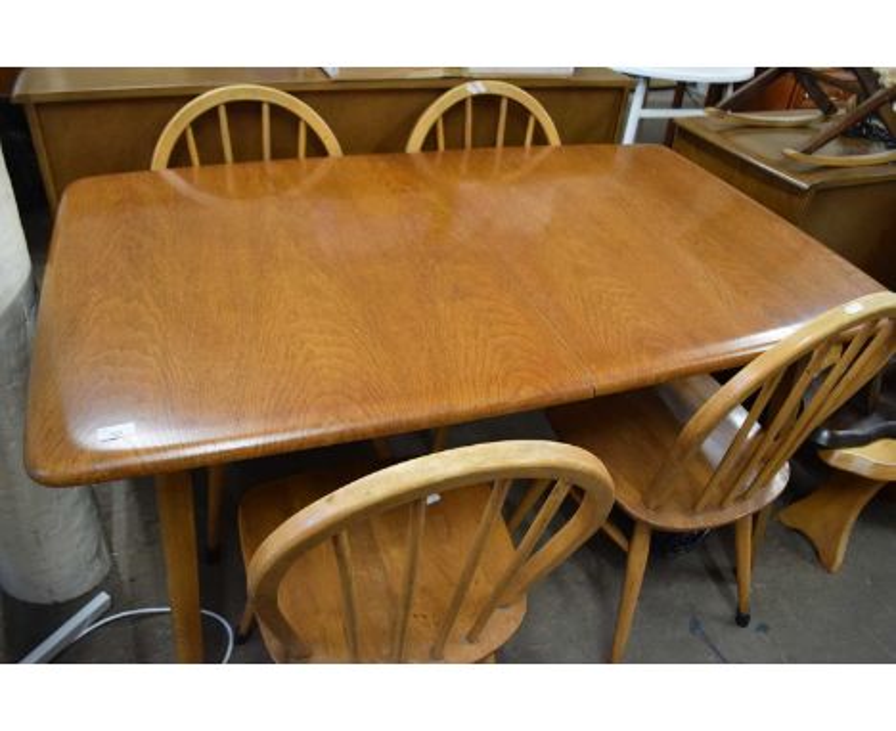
Of the wooden chair at (226, 146) and the small wooden table at (387, 307), the lower depth value goes to the small wooden table.
Relative to the camera, the spot at pixel (820, 557) is deeper than the spot at pixel (625, 360) by 0.5 m.
Checking the spot at pixel (573, 96) against the spot at pixel (251, 199), the farther from the camera turns out to be the spot at pixel (573, 96).
The distance of the small wooden table at (387, 307) from the wooden chair at (226, 146) is about 0.6 m.
